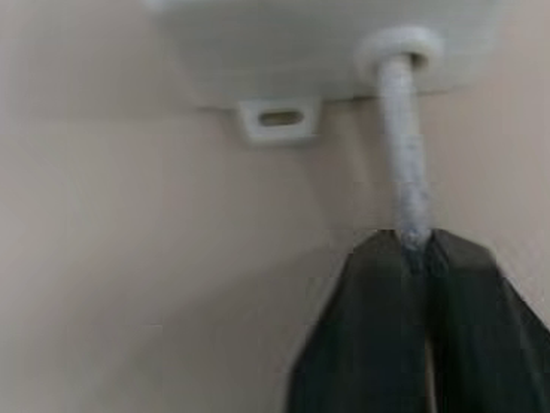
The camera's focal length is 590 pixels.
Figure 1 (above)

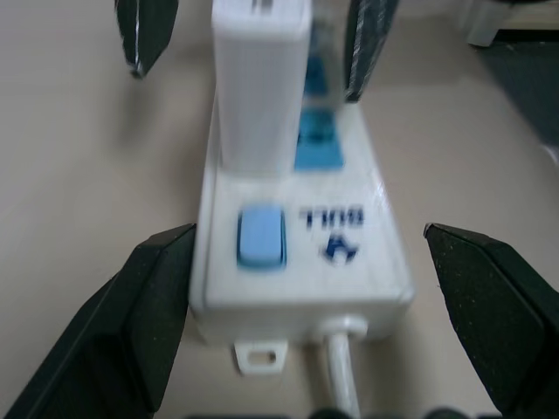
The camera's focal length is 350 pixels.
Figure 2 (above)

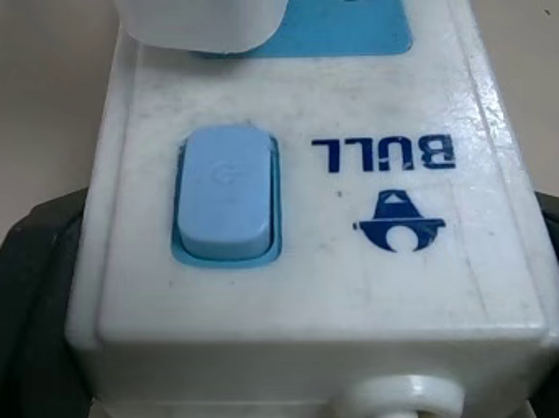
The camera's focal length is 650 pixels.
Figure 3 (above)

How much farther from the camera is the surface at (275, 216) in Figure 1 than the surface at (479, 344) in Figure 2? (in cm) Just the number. 3.5
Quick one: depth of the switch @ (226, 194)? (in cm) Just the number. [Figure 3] 7.7
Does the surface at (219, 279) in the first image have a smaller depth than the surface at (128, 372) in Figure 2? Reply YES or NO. NO
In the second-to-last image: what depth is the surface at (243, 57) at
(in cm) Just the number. 8.0
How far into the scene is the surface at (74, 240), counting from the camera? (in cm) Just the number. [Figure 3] 8.3
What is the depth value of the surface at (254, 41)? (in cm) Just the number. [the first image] 9.9
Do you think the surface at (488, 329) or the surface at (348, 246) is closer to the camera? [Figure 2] surface at (488, 329)
